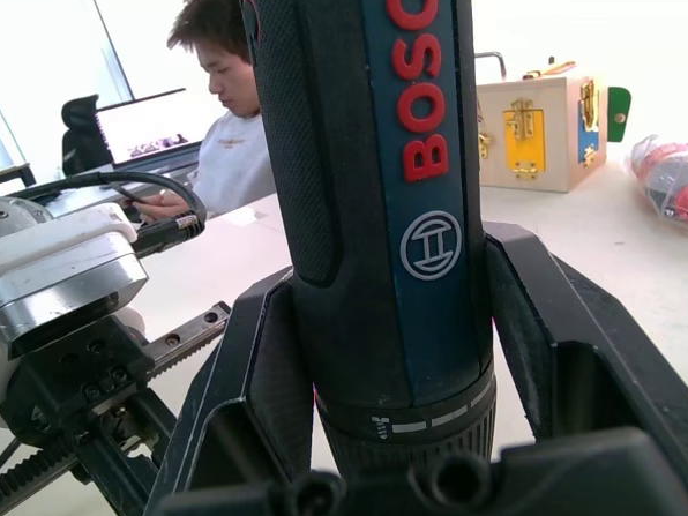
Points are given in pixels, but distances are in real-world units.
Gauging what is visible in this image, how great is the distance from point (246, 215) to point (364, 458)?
544 mm

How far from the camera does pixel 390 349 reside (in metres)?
0.08

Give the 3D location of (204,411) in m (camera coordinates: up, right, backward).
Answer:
(-0.021, -0.019, -0.062)

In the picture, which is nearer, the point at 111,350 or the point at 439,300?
the point at 439,300

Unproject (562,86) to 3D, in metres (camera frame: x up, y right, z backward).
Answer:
(0.181, 0.231, -0.466)

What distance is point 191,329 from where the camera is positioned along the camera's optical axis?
0.19m

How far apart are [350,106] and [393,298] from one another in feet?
0.10

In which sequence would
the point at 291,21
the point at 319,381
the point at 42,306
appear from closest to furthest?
the point at 291,21 < the point at 319,381 < the point at 42,306

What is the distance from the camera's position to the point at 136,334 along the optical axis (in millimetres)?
178

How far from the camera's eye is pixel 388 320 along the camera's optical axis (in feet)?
0.24

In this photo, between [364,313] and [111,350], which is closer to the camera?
[364,313]

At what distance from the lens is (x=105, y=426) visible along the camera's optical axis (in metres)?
0.15

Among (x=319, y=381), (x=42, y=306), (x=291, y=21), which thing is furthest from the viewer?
(x=42, y=306)

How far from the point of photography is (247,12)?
0.07m

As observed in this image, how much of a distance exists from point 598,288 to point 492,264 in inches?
0.67

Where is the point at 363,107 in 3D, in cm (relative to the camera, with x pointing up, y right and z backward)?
(2.1, 0.3, -6.4)

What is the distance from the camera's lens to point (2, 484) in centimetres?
15.3

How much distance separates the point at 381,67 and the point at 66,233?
11.5 centimetres

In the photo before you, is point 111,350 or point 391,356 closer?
point 391,356

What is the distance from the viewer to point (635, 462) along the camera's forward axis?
0.04 metres

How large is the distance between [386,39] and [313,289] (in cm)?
4.1

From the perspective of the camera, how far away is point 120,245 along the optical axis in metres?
0.14

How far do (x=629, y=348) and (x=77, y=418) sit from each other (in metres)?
0.15
